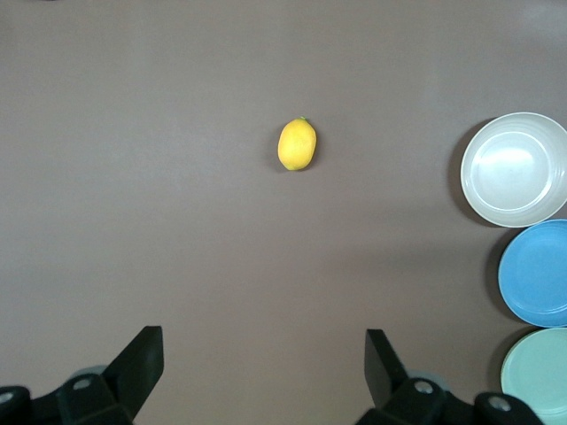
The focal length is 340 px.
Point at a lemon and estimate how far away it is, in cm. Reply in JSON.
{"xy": [298, 139], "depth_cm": 56.5}
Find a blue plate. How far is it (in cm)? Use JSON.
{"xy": [532, 272], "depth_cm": 62.1}
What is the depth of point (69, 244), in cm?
65.2
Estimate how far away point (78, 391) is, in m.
0.104
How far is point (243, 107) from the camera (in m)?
0.615
